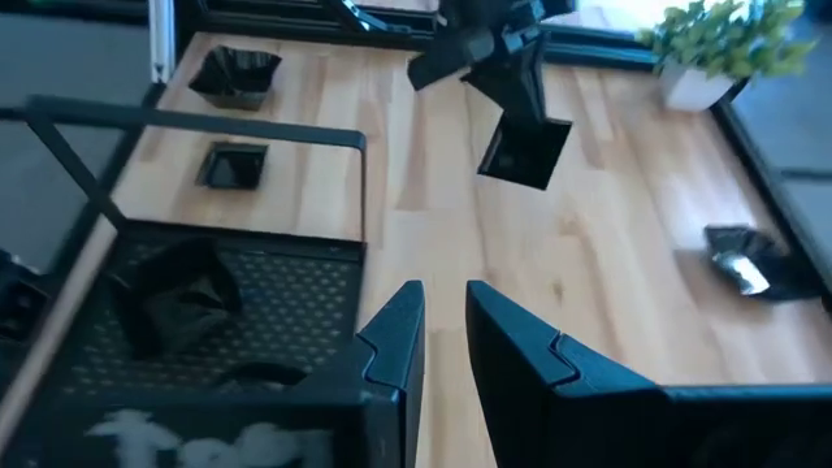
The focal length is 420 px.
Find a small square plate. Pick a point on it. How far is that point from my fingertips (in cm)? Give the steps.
Where the fingertips would meet: at (455, 305), depth ≈ 10.9 cm
Small square plate: at (235, 160), depth ≈ 44.9 cm
Forward = object depth − fingertip depth = 44.9 − 10.9 = 34.0 cm
Right of the fingertips ≈ -20.1 cm
Down from the fingertips ≈ -9.6 cm
Distance = √(forward² + right² + down²) = √(34.0² + (-20.1)² + (-9.6)²) = 40.6 cm
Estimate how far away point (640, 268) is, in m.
0.434
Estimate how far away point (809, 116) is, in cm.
201.1
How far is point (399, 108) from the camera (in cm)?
53.4
